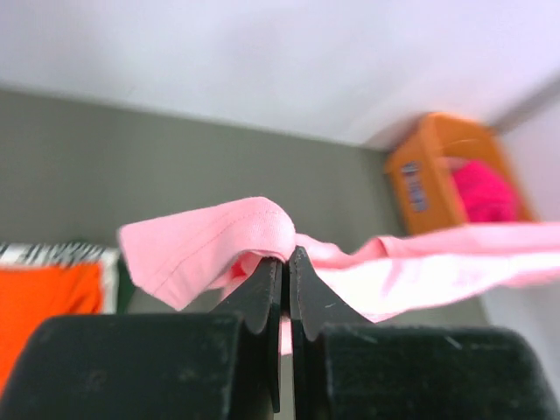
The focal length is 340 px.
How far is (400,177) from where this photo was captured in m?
0.817

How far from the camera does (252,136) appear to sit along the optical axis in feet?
2.461

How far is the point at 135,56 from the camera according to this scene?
548 mm

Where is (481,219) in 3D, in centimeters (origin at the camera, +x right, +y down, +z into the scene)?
(42.9, 1.9, 73.7)

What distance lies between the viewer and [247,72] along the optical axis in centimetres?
61.3

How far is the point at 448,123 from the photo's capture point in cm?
84.0

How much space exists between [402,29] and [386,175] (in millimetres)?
391

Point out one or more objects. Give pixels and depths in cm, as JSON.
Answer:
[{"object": "pink cloth", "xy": [210, 241], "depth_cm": 14.7}]

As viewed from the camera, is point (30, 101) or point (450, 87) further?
point (450, 87)

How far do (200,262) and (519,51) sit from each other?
2.604 feet

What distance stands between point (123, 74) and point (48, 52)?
4.19 inches

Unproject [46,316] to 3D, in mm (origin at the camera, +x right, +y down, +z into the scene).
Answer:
(-295, 131, 420)

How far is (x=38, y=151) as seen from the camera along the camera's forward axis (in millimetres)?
539

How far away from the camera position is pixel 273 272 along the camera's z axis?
0.108m

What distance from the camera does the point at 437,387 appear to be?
0.030 metres

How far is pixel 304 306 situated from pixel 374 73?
675 mm

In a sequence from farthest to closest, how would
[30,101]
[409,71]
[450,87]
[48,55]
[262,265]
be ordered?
[450,87], [409,71], [30,101], [48,55], [262,265]

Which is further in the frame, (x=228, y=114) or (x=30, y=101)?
(x=228, y=114)
